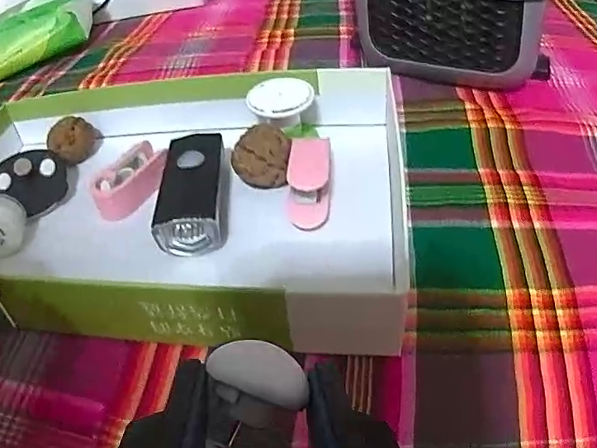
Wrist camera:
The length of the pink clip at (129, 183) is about 44 mm.
